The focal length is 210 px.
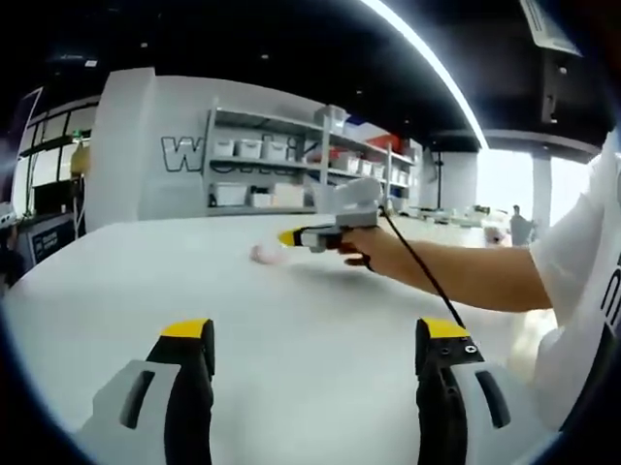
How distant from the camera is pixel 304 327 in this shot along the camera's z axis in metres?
0.206

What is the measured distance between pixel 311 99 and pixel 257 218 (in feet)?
10.900

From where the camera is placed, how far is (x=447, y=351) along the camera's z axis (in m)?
0.067

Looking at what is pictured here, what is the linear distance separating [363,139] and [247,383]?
4881 millimetres

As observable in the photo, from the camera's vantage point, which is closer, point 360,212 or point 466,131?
point 360,212

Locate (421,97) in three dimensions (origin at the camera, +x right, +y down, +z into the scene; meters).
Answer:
(2.034, -2.555, 2.883)

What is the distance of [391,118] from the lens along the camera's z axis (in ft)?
13.146

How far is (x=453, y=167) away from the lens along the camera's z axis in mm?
4305

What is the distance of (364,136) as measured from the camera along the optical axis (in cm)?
429.7

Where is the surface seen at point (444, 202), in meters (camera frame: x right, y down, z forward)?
(3.485, -0.775, 4.660)

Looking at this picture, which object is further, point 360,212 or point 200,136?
point 200,136

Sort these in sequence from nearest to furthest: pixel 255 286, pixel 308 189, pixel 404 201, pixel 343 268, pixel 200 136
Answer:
pixel 255 286 < pixel 343 268 < pixel 200 136 < pixel 308 189 < pixel 404 201

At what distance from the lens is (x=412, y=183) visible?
4.475 meters

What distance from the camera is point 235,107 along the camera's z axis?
249.2cm

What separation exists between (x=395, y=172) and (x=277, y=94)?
2854 millimetres

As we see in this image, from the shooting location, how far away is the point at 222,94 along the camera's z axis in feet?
7.600

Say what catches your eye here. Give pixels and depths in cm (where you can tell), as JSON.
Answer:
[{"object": "black cable", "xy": [433, 280]}, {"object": "white table", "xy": [291, 309], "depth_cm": 24.2}]

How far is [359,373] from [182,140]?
9.922 ft
